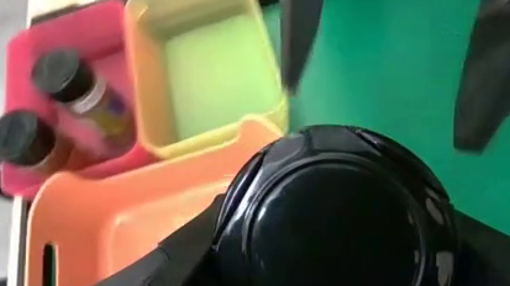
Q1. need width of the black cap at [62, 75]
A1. 4.8 cm.

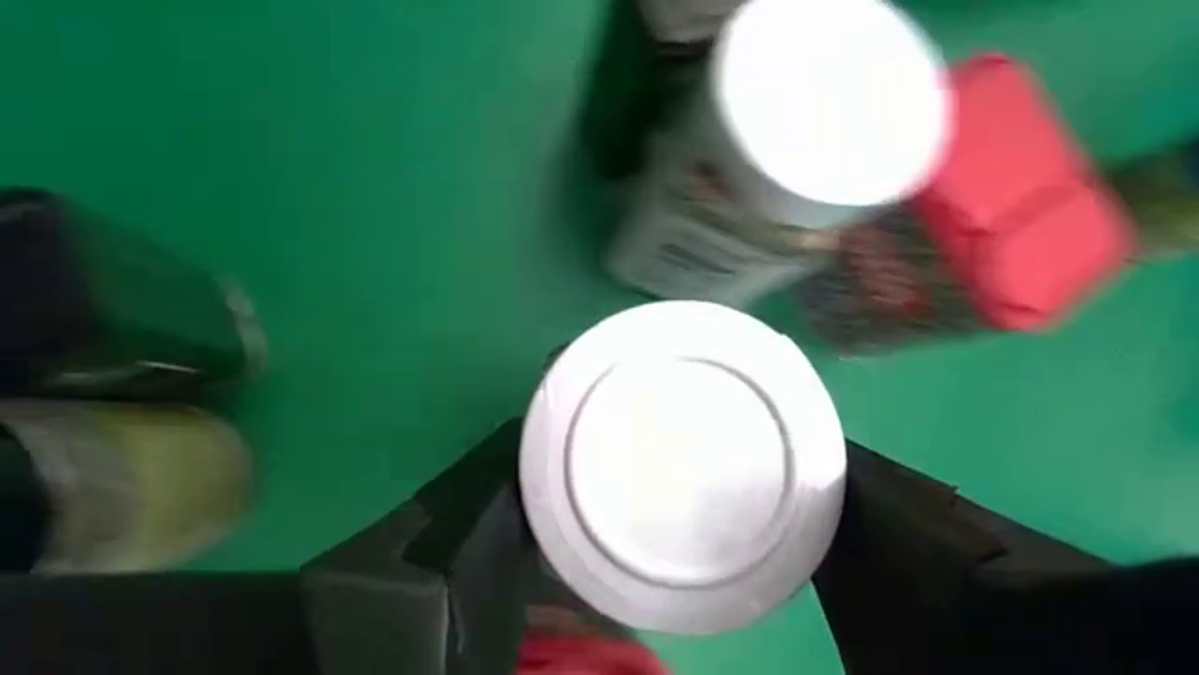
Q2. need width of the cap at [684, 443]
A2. 4.4 cm.

